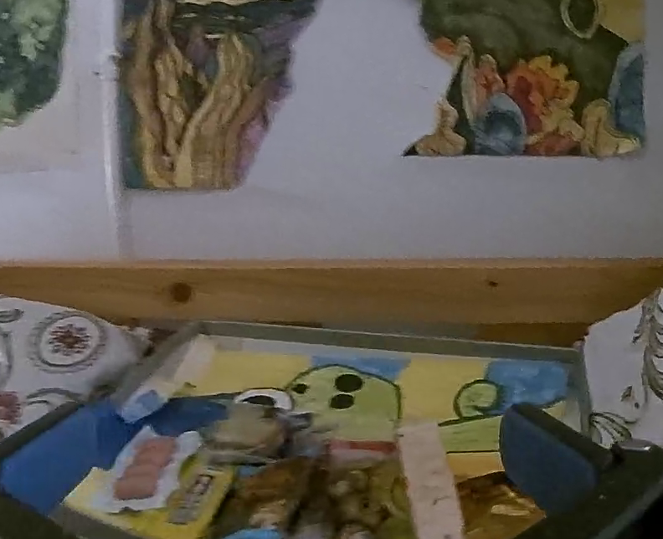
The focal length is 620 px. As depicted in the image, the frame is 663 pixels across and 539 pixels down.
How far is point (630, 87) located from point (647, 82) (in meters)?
0.019

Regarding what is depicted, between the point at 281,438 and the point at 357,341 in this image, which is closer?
the point at 281,438

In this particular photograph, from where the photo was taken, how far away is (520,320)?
52.7 cm

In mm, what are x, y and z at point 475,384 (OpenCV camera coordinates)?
(115, 91, 485)

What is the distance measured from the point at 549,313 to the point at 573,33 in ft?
0.862

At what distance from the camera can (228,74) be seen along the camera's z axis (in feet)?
1.935

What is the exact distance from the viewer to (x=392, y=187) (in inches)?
23.37

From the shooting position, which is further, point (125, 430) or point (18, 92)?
point (18, 92)

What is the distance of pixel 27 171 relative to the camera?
643 millimetres

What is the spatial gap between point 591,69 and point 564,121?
2.29 inches

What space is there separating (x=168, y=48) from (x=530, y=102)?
0.360 metres

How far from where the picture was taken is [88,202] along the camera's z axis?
63.9cm

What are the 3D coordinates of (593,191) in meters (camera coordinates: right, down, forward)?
(0.253, -0.074, 0.564)

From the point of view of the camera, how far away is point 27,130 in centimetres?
63.2

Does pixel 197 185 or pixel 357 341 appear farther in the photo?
pixel 197 185

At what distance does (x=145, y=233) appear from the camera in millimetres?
639

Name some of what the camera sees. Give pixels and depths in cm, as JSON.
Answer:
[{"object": "pale nougat bar", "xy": [437, 497], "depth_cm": 34.4}, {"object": "round wrapped cake", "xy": [249, 429], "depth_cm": 42.8}, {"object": "grey metal tray", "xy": [374, 343], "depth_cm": 53.2}, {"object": "gold wrapper", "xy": [496, 501], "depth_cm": 34.3}, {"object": "yellow bar", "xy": [199, 488], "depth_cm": 40.2}]

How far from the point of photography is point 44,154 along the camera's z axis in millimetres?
635
